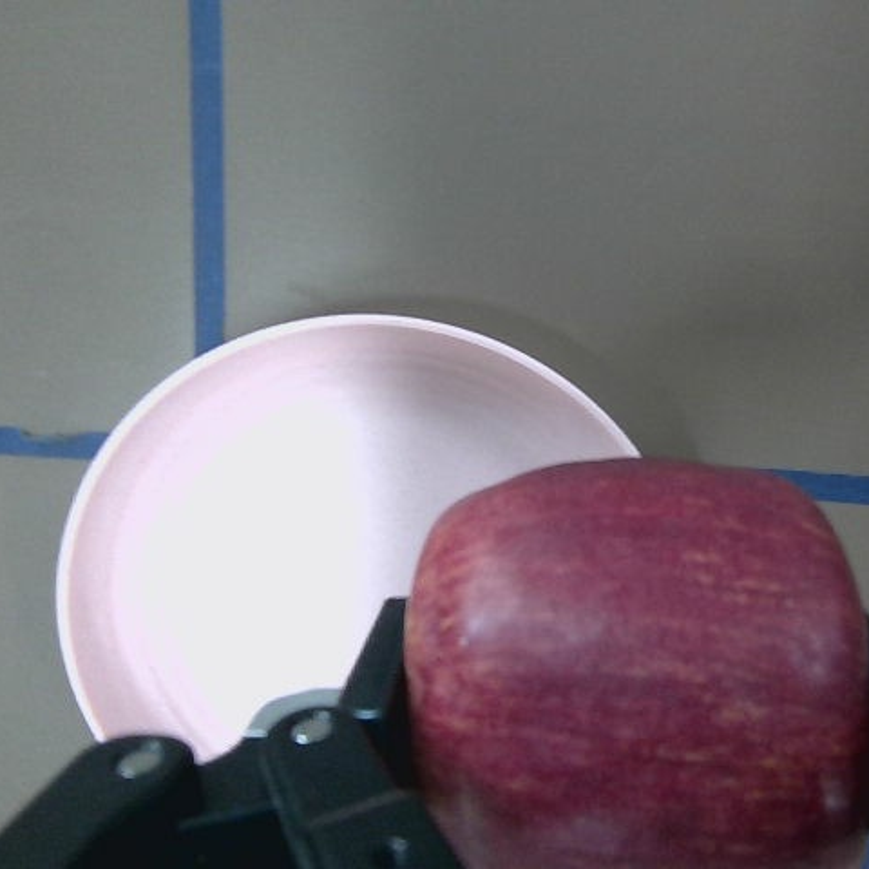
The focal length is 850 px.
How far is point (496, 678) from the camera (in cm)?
11.8
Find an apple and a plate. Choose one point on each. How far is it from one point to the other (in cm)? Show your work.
Apple: pixel (639, 668), depth ≈ 11.2 cm
Plate: pixel (261, 502), depth ≈ 28.1 cm
Difference across the image ≈ 10.9 cm
Depth difference = 28.1 - 11.2 = 16.9 cm
Total distance = √(difference across the image² + depth difference²) = √(10.9² + 16.9²) = 20.1 cm
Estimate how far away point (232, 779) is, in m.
0.099
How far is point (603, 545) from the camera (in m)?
0.121
